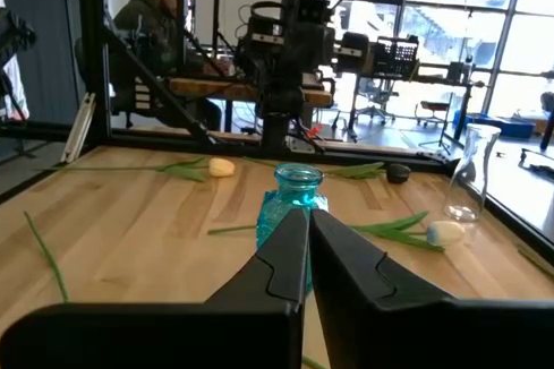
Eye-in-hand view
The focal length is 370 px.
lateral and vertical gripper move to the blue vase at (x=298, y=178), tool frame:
right by 0.6 centimeters, down by 7.4 centimeters
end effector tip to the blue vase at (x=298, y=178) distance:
22.7 centimeters
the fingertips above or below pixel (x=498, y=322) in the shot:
above
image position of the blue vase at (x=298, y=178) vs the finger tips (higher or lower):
higher
